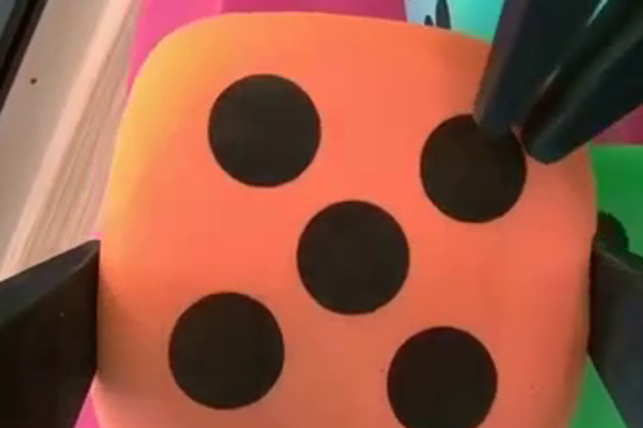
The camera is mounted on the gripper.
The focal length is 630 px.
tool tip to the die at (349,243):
16 mm.
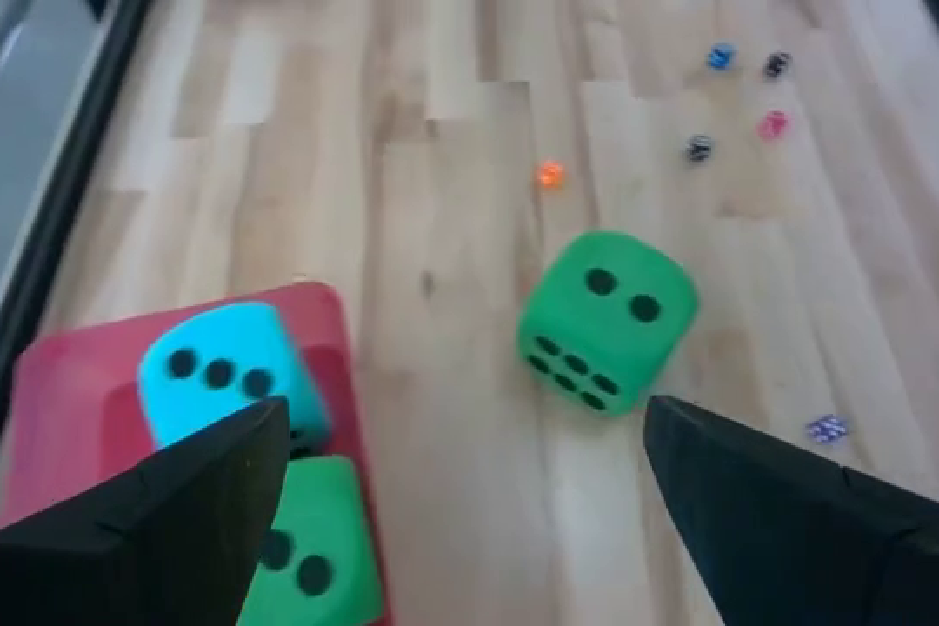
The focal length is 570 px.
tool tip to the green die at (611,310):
213 mm.
